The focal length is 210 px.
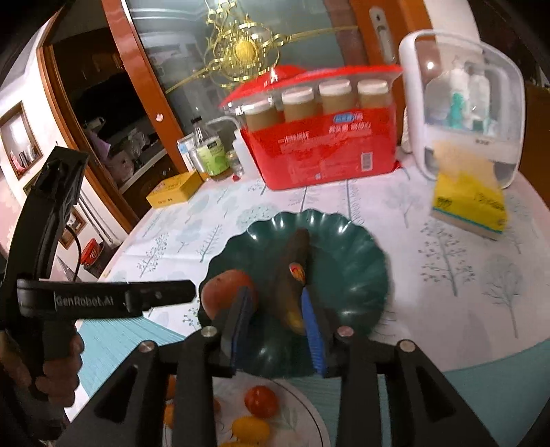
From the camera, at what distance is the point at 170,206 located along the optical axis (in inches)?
22.81

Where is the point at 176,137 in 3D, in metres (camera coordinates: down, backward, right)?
(-0.340, -0.609, -0.344)

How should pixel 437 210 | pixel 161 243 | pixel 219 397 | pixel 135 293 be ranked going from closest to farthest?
pixel 135 293, pixel 219 397, pixel 437 210, pixel 161 243

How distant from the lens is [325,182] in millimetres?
402

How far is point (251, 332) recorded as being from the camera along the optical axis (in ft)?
0.753

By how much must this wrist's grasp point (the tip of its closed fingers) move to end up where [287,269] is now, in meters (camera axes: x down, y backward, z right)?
(-0.001, -0.094, 0.011)

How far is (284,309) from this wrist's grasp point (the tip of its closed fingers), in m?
0.059

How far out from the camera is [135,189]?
119.8cm

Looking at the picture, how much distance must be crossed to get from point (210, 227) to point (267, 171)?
0.533 feet

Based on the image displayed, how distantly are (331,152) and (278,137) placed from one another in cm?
9.7

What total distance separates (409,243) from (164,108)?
75.2 centimetres

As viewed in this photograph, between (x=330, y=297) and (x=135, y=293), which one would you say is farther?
(x=330, y=297)

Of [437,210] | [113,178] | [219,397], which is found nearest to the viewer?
[219,397]

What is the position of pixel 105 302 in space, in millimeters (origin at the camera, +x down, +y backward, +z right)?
(33, -76, -86)

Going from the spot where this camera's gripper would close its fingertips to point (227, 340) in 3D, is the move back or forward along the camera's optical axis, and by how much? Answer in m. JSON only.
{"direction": "back", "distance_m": 0.054}

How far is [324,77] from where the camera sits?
0.267 metres

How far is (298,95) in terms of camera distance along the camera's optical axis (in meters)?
0.282

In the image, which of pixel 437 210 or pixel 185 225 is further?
pixel 185 225

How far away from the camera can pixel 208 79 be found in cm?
46.4

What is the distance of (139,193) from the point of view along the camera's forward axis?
4.048 ft

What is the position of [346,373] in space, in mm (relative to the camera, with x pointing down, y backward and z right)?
(46, -57, 24)

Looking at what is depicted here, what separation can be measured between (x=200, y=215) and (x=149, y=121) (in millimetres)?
1921

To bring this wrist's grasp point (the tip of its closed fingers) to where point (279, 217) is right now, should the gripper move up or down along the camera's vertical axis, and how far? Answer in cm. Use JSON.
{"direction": "up", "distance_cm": 6.6}

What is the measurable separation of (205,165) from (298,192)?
303 millimetres

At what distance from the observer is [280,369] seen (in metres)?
0.176

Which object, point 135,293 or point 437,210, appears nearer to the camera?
point 135,293

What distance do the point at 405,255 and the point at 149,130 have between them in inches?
81.93
